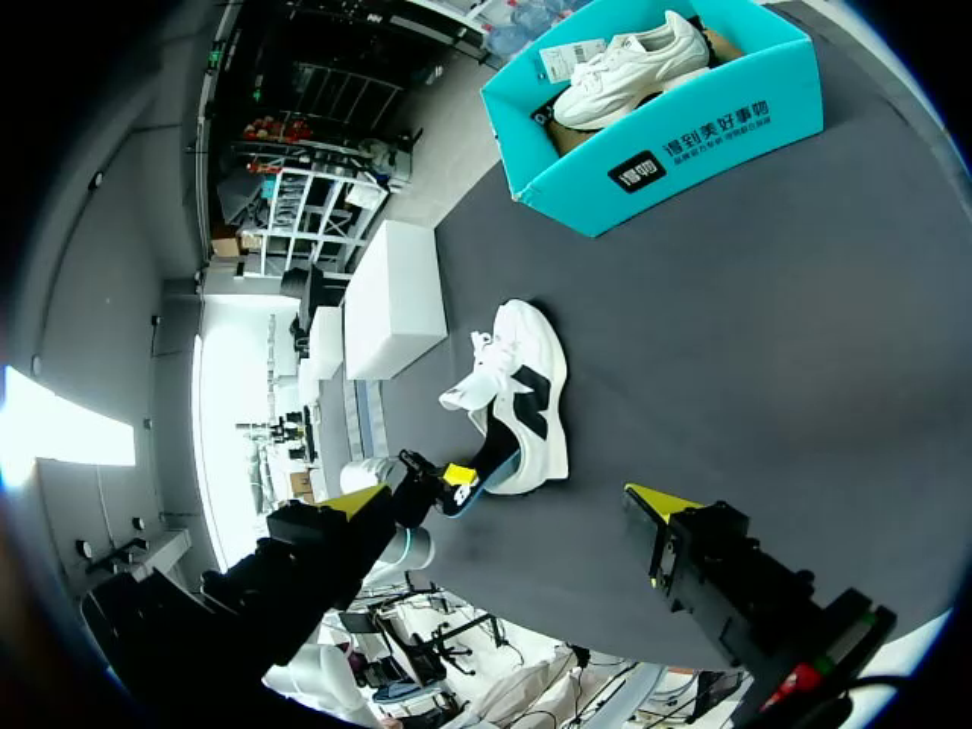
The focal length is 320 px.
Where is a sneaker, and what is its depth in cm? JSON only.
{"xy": [511, 391], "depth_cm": 43.0}
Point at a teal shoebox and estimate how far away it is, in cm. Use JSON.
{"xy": [687, 148], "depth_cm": 23.7}
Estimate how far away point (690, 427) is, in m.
0.326
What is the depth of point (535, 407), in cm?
44.0
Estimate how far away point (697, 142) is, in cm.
22.4
